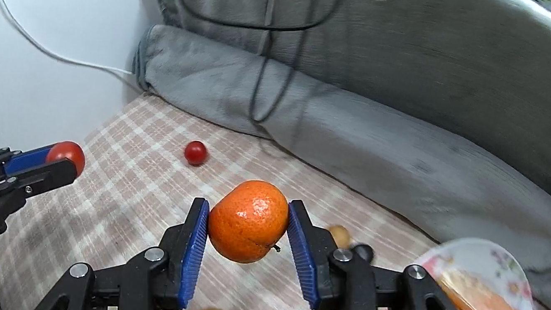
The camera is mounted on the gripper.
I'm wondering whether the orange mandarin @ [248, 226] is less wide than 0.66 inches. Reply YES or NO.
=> NO
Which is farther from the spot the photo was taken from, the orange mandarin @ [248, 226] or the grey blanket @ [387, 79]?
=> the grey blanket
